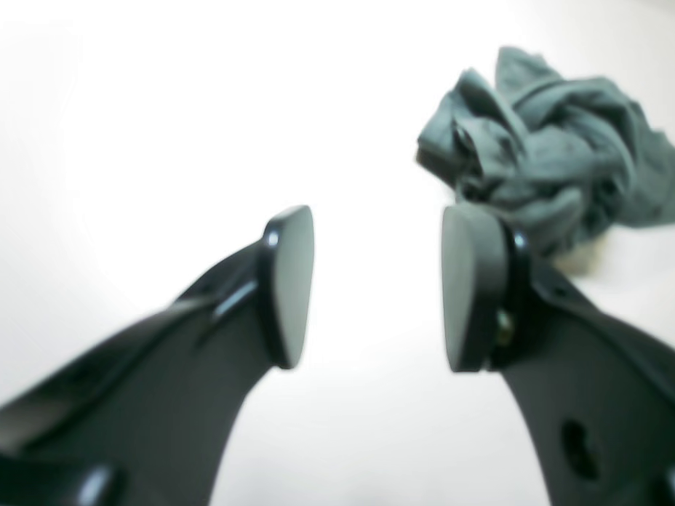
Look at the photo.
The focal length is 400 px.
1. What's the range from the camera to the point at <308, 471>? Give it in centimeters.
Approximately 20.2 cm.
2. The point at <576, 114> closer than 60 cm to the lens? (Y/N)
Y
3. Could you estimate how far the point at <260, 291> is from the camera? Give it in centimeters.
The camera is 8.8 cm from the point at <260, 291>.
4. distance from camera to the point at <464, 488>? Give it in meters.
Its depth is about 0.206 m.
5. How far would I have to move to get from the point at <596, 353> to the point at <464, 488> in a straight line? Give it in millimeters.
184 mm
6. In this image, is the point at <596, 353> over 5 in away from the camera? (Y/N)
N
